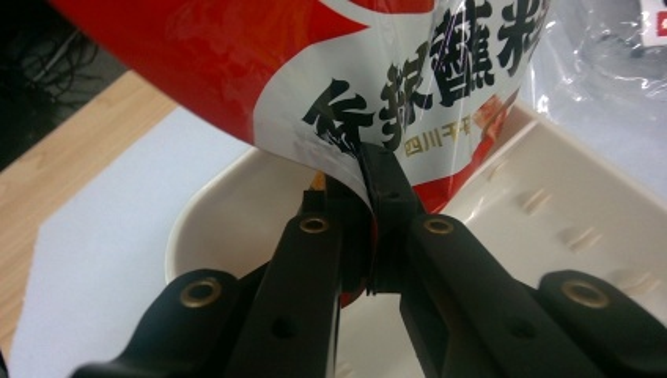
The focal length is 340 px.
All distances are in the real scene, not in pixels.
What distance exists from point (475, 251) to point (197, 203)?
0.267 feet

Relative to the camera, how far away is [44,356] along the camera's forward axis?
197mm

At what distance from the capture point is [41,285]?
0.708ft

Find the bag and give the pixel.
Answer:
[378,71]

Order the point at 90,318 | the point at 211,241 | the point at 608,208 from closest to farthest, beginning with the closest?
the point at 211,241
the point at 608,208
the point at 90,318

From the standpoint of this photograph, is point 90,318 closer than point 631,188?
No

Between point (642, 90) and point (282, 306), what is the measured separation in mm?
233

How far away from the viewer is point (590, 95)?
0.191 meters

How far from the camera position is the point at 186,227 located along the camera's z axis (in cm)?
10.5

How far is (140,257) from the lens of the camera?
0.208m

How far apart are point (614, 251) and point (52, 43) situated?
1.904m

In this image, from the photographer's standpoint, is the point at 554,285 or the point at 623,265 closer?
the point at 554,285

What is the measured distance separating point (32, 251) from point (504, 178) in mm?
318

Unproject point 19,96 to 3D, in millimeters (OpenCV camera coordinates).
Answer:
(-1129, -332, 1220)

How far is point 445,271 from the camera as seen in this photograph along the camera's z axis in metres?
0.063

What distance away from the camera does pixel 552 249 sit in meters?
0.163

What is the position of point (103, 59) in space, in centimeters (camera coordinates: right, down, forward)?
(-89.1, -50.2, 130.8)

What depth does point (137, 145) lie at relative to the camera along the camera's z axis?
0.242m
